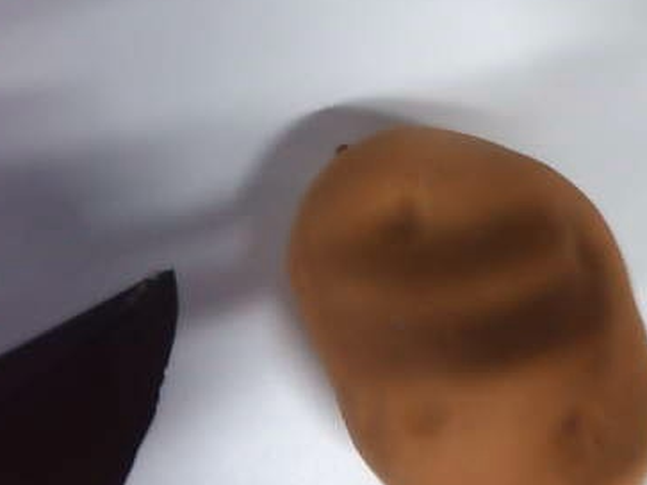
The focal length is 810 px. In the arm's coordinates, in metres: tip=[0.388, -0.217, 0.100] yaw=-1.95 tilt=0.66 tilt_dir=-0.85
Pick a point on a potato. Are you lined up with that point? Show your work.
Potato: at (471, 316)
Where the gripper would land, going straight down: (417, 297)
Offset right in the picture: about 0.010 m
Offset up in the picture: about -0.004 m
Picture right, in the arm's axes = (cos(yaw), sin(yaw)) = (cos(-1.95), sin(-1.95)) = (-0.370, -0.929)
Picture up, in the arm's axes = (-sin(yaw), cos(yaw)) = (0.929, -0.370)
Move = offset right * picture right + offset up * picture up = 0.010 * (-0.370, -0.929) + (-0.004) * (0.929, -0.370) = (-0.007, -0.008) m
Target = tip + move = (0.388, -0.217) + (-0.007, -0.008) = (0.381, -0.225) m
Length of the move = sqrt((-0.007)^2 + (-0.008)^2) = 0.011 m
Lined up (within 0.02 m)? 0.011 < 0.02, so yes
